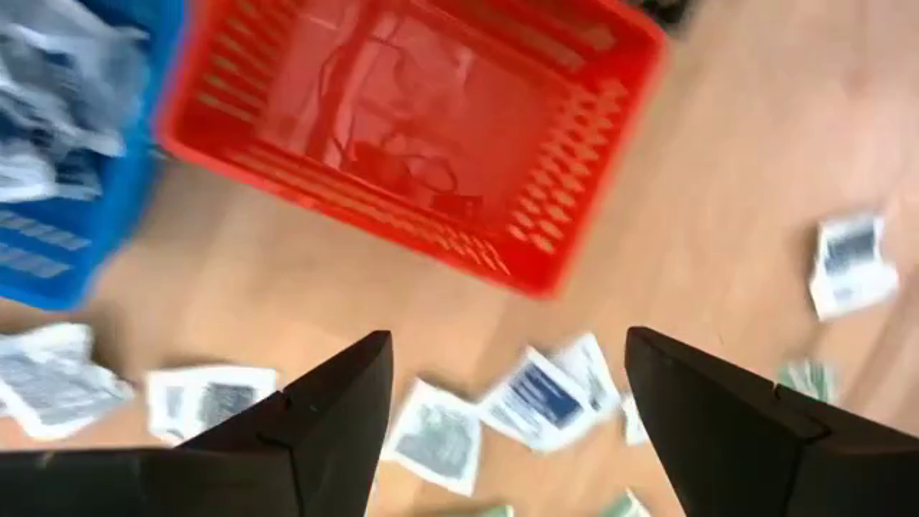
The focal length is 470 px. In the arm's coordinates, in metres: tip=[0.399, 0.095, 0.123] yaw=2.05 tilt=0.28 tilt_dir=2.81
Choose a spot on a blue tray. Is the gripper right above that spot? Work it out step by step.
Blue tray: pixel (62, 234)
Spot straight below the gripper: (433, 262)
Gap right in the picture ≈ -0.153 m
Gap up in the picture ≈ 0.018 m
Picture right, in the arm's axes = (cos(yaw), sin(yaw)) = (cos(2.05), sin(2.05)) = (-0.461, 0.887)
Picture up, in the arm's axes = (-sin(yaw), cos(yaw)) = (-0.887, -0.461)
Move = gap right * picture right + gap up * picture up = -0.153 * (-0.461, 0.887) + 0.018 * (-0.887, -0.461) = (0.055, -0.144) m
Goal = tip + move = (0.399, 0.095) + (0.055, -0.144) = (0.454, -0.049) m
Length of the move = sqrt(0.055^2 + (-0.144)^2) = 0.154 m
Lined up (within 0.02 m)? 0.154 >= 0.02, so no
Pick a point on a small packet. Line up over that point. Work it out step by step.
Small packet: pixel (853, 279)
Spot straight below the gripper: (433, 262)
Gap right in the picture ≈ 0.247 m
Gap up in the picture ≈ -0.017 m
Picture right, in the arm's axes = (cos(yaw), sin(yaw)) = (cos(2.05), sin(2.05)) = (-0.461, 0.887)
Picture up, in the arm's axes = (-sin(yaw), cos(yaw)) = (-0.887, -0.461)
Move = gap right * picture right + gap up * picture up = 0.247 * (-0.461, 0.887) + (-0.017) * (-0.887, -0.461) = (-0.099, 0.227) m
Goal = tip + move = (0.399, 0.095) + (-0.099, 0.227) = (0.300, 0.322) m
Length of the move = sqrt((-0.099)^2 + 0.227^2) = 0.248 m
Lined up already (within 0.02 m)? 0.248 >= 0.02, so no
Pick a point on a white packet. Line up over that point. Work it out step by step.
White packet: pixel (432, 444)
Spot straight below the gripper: (433, 262)
Gap right in the picture ≈ -0.002 m
Gap up in the picture ≈ -0.097 m
Picture right, in the arm's axes = (cos(yaw), sin(yaw)) = (cos(2.05), sin(2.05)) = (-0.461, 0.887)
Picture up, in the arm's axes = (-sin(yaw), cos(yaw)) = (-0.887, -0.461)
Move = gap right * picture right + gap up * picture up = -0.002 * (-0.461, 0.887) + (-0.097) * (-0.887, -0.461) = (0.087, 0.043) m
Goal = tip + move = (0.399, 0.095) + (0.087, 0.043) = (0.486, 0.138) m
Length of the move = sqrt(0.087^2 + 0.043^2) = 0.097 m
Lined up already (within 0.02 m)? 0.097 >= 0.02, so no
